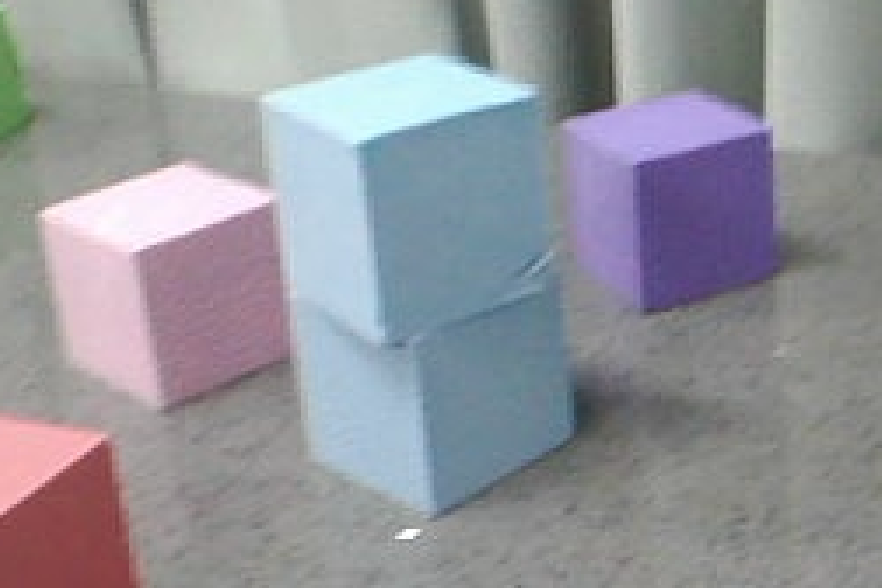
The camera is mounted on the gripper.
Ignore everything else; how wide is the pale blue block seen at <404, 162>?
7.9 centimetres

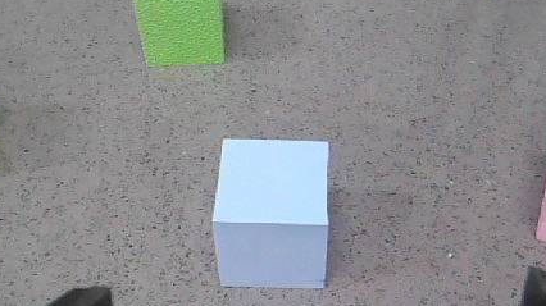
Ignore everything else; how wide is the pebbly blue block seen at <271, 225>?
5.8 centimetres

